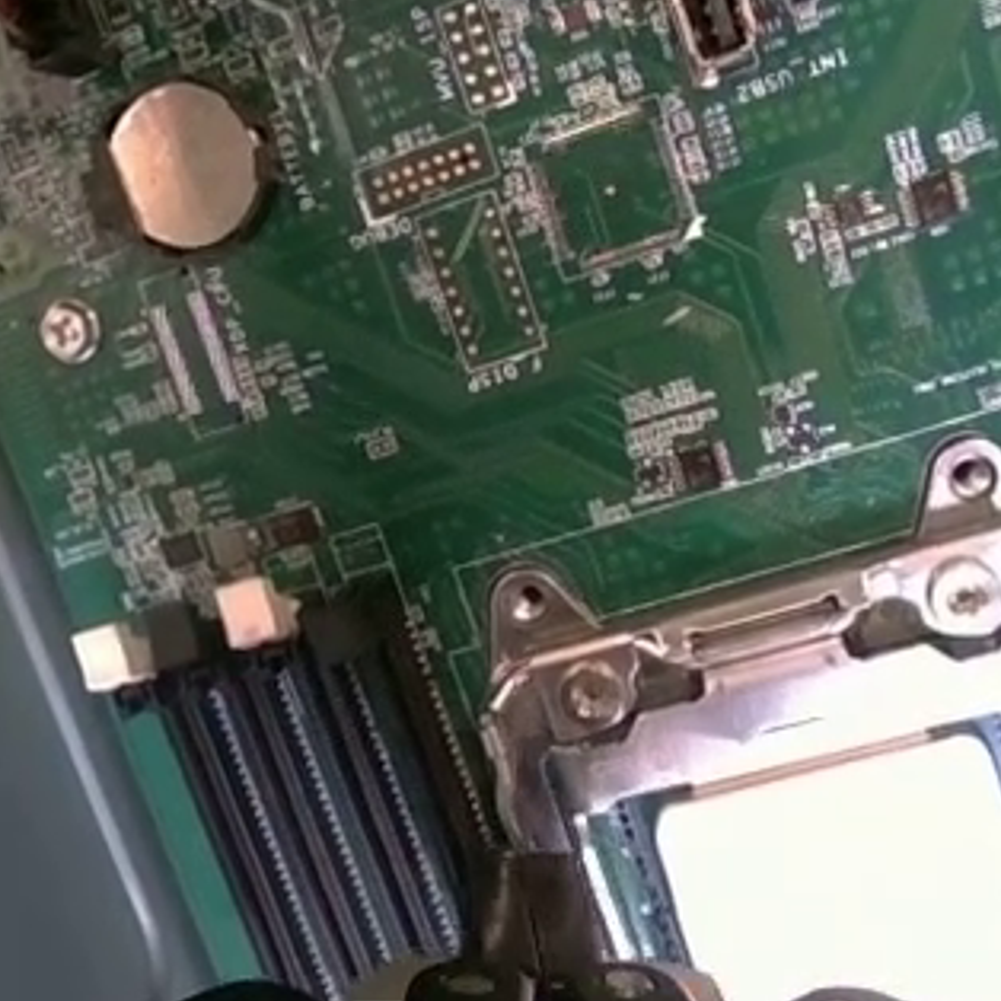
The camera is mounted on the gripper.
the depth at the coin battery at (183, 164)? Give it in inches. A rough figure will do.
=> Approximately 6 inches.
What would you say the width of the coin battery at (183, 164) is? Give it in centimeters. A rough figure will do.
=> Approximately 2 centimeters.
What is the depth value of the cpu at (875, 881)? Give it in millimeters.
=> Approximately 157 millimeters.
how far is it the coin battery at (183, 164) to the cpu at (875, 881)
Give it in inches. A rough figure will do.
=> Approximately 5 inches.
